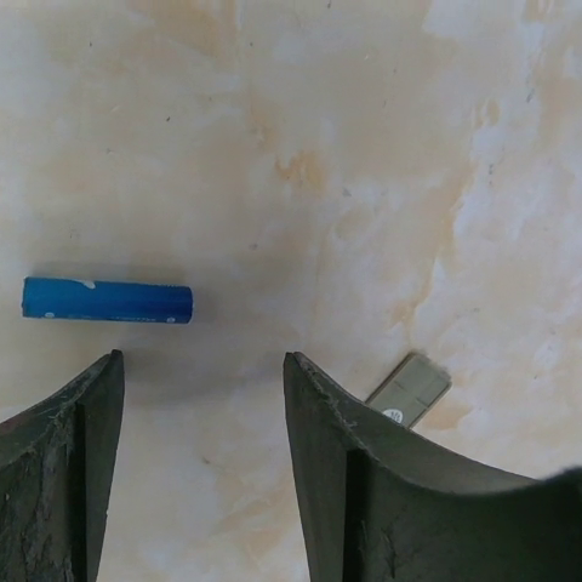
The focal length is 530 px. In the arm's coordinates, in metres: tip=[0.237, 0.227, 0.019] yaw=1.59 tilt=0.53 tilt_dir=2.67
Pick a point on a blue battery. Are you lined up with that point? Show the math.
Blue battery: at (56, 297)
Going straight down, the gripper lands at: (194, 352)
Offset right in the image: about -0.037 m
Offset up in the image: about 0.024 m
Image right, in the arm's axes = (cos(yaw), sin(yaw)) = (cos(1.59), sin(1.59)) = (-0.019, 1.000)
Image up, in the arm's axes = (-sin(yaw), cos(yaw)) = (-1.000, -0.019)
Move = offset right * image right + offset up * image up = -0.037 * (-0.019, 1.000) + 0.024 * (-1.000, -0.019) = (-0.023, -0.037) m
New position = tip + move = (0.237, 0.227) + (-0.023, -0.037) = (0.214, 0.190) m
Length of the move = sqrt((-0.023)^2 + (-0.037)^2) = 0.044 m
Lined up (within 0.02 m)? 0.044 >= 0.02, so no
